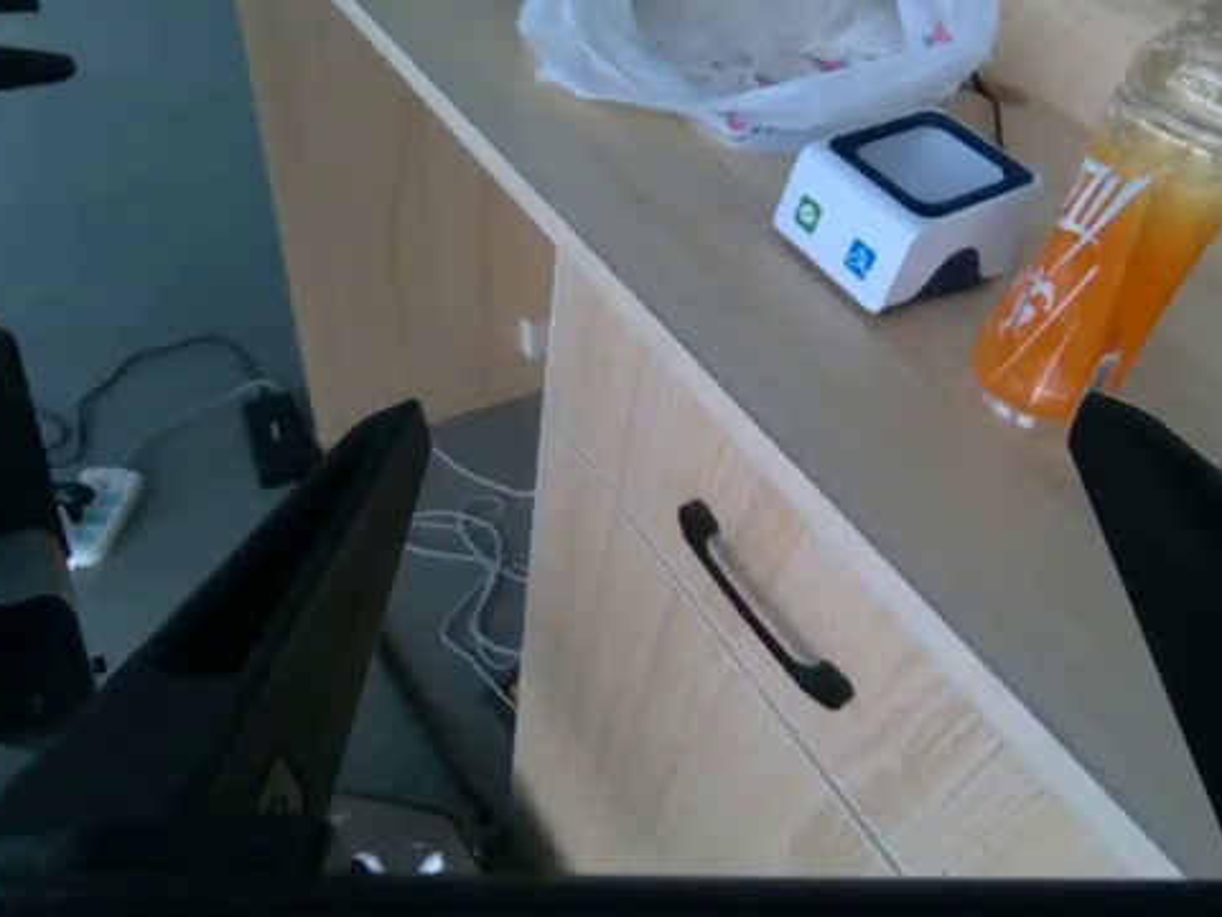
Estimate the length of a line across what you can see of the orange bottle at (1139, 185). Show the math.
Actual span ≈ 6.0 cm
Opposite edges: (1089, 149), (1215, 240)
Span in pixels = sqrt((1215 - 1089)^2 + (240 - 149)^2) = 155 px
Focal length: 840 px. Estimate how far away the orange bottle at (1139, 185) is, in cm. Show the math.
Distance = focal length * actual span / span in pixels = 840 * 6.0 / 155 = 32.5 cm
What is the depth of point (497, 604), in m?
1.469
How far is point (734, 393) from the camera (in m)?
0.387
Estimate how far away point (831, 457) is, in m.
0.369
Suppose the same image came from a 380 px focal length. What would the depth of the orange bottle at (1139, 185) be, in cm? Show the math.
Distance = focal length * actual span / span in pixels = 380 * 6.0 / 155 = 14.7 cm
